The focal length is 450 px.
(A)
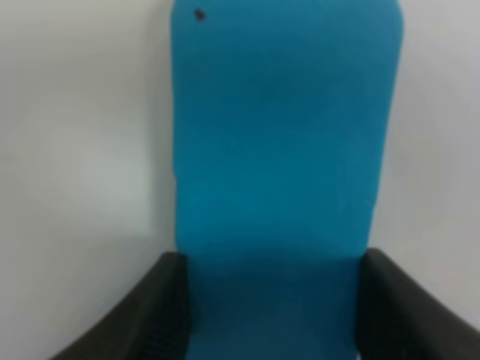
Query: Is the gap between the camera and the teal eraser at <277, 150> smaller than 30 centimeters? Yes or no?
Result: Yes
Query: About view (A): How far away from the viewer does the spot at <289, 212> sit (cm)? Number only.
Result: 13.1
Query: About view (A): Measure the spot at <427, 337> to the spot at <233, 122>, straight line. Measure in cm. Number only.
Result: 7.2
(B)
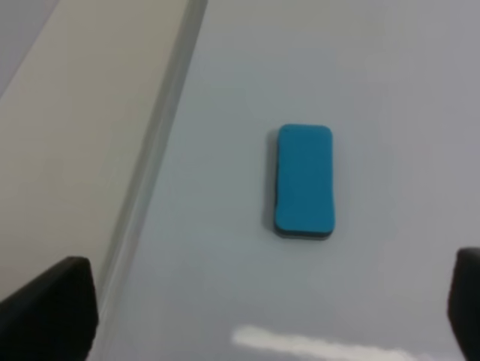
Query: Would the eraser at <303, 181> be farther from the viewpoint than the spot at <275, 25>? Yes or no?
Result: No
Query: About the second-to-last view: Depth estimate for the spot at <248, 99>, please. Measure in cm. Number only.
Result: 12.4
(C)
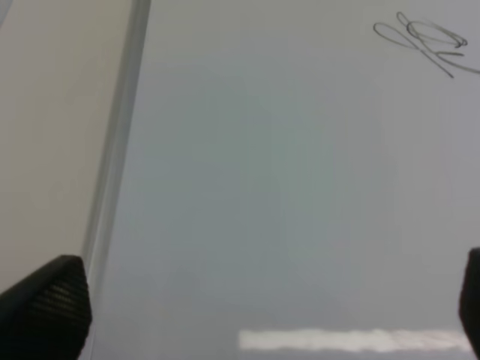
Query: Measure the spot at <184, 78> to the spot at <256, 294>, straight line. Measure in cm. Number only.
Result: 24.6
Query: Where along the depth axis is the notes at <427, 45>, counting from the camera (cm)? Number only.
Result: 51.2
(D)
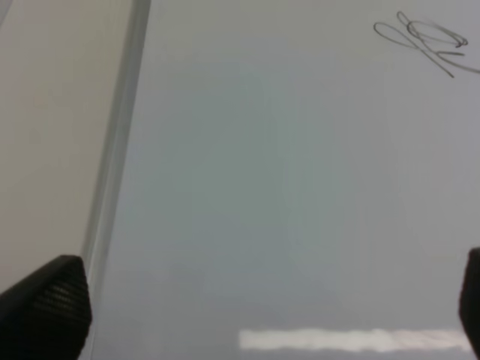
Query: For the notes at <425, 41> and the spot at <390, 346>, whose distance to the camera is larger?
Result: notes at <425, 41>
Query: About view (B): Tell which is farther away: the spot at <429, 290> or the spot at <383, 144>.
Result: spot at <383, 144>
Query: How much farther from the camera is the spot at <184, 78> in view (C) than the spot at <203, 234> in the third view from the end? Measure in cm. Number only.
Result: 8.8
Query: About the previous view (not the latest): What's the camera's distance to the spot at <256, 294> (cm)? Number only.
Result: 37.2
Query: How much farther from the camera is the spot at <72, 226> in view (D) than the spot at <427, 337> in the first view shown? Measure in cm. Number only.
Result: 34.0
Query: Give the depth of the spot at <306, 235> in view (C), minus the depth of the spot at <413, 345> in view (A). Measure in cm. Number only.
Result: 31.5
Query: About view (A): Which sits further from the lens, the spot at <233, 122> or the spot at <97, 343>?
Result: spot at <233, 122>
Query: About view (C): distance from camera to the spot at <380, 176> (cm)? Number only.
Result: 42.7
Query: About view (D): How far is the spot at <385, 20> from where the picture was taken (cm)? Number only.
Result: 52.1
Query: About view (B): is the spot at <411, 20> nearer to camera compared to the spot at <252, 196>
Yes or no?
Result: No
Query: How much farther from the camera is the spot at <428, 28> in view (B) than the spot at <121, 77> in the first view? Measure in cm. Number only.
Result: 39.8
